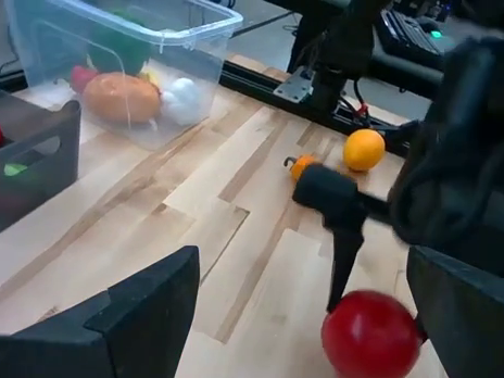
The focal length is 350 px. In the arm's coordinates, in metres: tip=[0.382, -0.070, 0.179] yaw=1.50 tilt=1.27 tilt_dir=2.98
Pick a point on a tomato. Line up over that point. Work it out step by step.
Tomato: pixel (370, 336)
Where the gripper would land: below the image
Gap right in the image ~ 0.091 m
Gap up in the image ~ 0.055 m
Image right, in the arm's axes = (cos(yaw), sin(yaw)) = (cos(1.50), sin(1.50)) = (0.071, 0.997)
Image up, in the arm's axes = (-sin(yaw), cos(yaw)) = (-0.997, 0.071)
Move = gap right * image right + gap up * image up = 0.091 * (0.071, 0.997) + 0.055 * (-0.997, 0.071) = (-0.048, 0.095) m
Goal = tip + move = (0.382, -0.070) + (-0.048, 0.095) = (0.334, 0.025) m
Distance to move = sqrt((-0.048)**2 + 0.095**2) = 0.106 m
Lined up before moving (within 0.02 m)? 0.106 >= 0.02, so no
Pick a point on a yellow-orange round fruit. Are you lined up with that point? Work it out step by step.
Yellow-orange round fruit: pixel (363, 148)
Where the gripper would land: below the image
Gap right in the image ~ 0.158 m
Gap up in the image ~ 0.364 m
Image right, in the arm's axes = (cos(yaw), sin(yaw)) = (cos(1.50), sin(1.50)) = (0.071, 0.997)
Image up, in the arm's axes = (-sin(yaw), cos(yaw)) = (-0.997, 0.071)
Move = gap right * image right + gap up * image up = 0.158 * (0.071, 0.997) + 0.364 * (-0.997, 0.071) = (-0.352, 0.183) m
Goal = tip + move = (0.382, -0.070) + (-0.352, 0.183) = (0.030, 0.113) m
Distance to move = sqrt((-0.352)**2 + 0.183**2) = 0.397 m
Lined up (within 0.02 m)? 0.397 >= 0.02, so no
